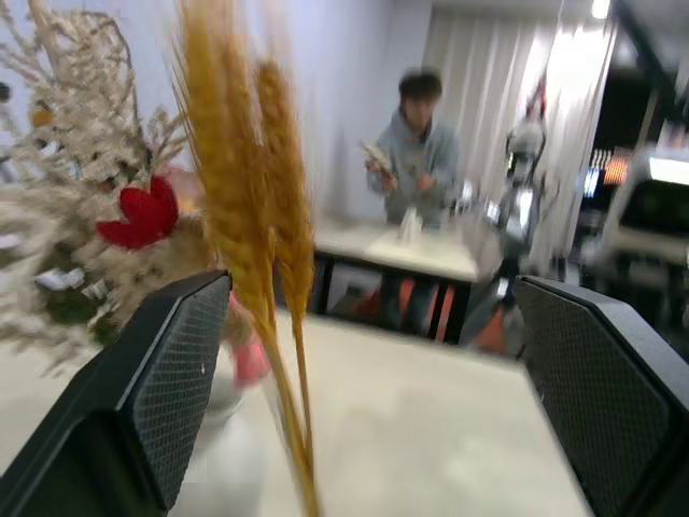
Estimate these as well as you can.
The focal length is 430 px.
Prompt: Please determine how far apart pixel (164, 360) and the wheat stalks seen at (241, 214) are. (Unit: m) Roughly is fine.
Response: Just about 0.07 m.

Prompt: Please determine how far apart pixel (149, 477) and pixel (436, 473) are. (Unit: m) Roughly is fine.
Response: Just about 0.41 m.

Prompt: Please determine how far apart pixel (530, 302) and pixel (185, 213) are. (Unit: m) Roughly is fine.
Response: Just about 0.13 m.

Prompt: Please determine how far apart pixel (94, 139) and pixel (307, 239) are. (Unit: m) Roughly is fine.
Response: Just about 0.08 m.

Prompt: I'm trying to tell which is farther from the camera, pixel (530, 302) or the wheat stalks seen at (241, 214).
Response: The wheat stalks seen at (241, 214) sits farther back.

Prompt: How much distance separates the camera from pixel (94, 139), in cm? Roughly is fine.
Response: Maybe 15 cm.

